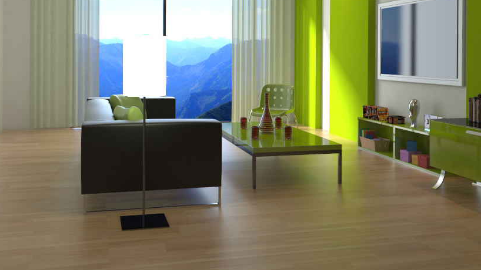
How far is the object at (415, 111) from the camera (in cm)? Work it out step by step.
Edge pixels: (414, 99), (414, 128)
Actual size ~ 30.5 cm
Size in pixels = 128 - 99 = 29 px
Focal length ~ 520 px
Distance from the camera = focal length * actual size / size in pixels = 520 * 30.5 / 29 = 546.9 cm
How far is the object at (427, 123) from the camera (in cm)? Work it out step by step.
Edge pixels: (424, 118), (442, 118)
Actual size ~ 18.1 cm
Size in pixels = 442 - 424 = 18 px
Distance from the camera = focal length * actual size / size in pixels = 520 * 18.1 / 18 = 522.9 cm
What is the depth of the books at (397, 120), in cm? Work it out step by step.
Edge pixels: (387, 120), (405, 120)
Actual size ~ 19.9 cm
Size in pixels = 405 - 387 = 18 px
Distance from the camera = focal length * actual size / size in pixels = 520 * 19.9 / 18 = 574.9 cm
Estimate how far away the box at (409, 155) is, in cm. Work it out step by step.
Edge pixels: (399, 151), (421, 153)
Actual size ~ 23.4 cm
Size in pixels = sqrt((421 - 399)**2 + (153 - 151)**2) = 22 px
Distance from the camera = focal length * actual size / size in pixels = 520 * 23.4 / 22 = 553.1 cm
